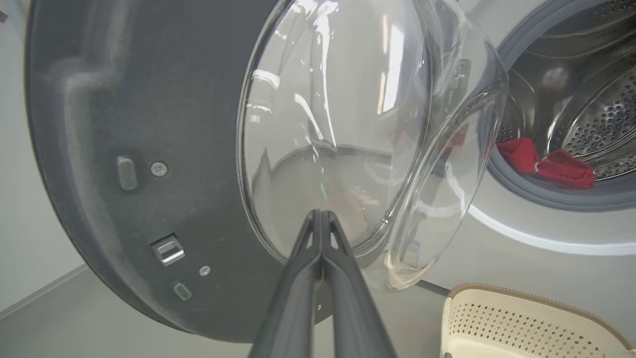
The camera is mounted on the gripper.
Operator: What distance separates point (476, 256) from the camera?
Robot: 46.4 cm
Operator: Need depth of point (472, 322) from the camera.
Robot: 45.8 cm
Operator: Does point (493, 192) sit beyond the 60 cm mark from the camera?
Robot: no
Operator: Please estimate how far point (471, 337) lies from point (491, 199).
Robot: 28.4 cm
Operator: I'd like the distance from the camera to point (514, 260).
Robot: 42.8 cm
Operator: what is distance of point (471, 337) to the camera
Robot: 46.8 cm
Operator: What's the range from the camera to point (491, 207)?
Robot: 41.9 cm
